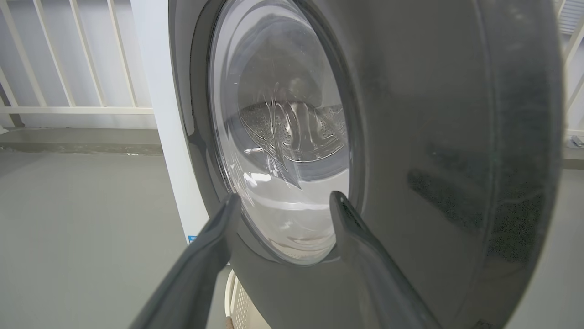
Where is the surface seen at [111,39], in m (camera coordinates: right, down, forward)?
(-0.917, -0.620, 1.125)

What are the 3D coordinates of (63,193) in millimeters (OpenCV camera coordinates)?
(-963, 138, 928)

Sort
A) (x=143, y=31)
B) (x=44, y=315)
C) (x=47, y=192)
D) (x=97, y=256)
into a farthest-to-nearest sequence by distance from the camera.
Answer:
1. (x=47, y=192)
2. (x=97, y=256)
3. (x=44, y=315)
4. (x=143, y=31)

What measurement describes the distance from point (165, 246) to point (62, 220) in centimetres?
43.7

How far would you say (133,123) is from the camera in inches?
55.32

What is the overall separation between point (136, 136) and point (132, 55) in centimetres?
44.7

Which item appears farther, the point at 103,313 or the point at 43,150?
the point at 43,150

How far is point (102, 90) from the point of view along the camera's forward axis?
1246 mm

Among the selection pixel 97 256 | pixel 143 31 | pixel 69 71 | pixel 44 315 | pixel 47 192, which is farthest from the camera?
pixel 69 71

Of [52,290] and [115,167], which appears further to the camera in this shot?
[115,167]

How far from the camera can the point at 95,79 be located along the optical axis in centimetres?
120.1

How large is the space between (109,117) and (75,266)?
1078mm

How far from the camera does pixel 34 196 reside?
0.894m

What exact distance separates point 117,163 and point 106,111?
1.186ft

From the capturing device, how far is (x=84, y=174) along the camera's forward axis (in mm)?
1064

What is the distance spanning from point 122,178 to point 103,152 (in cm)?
38.3

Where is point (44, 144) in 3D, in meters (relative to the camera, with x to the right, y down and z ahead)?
(-1.406, -0.095, 1.237)

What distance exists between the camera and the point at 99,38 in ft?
3.666

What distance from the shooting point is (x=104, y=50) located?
114.7 centimetres

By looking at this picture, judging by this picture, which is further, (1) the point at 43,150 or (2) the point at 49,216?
(1) the point at 43,150

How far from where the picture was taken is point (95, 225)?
0.773m

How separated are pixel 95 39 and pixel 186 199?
1.201m

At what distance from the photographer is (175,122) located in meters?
0.441
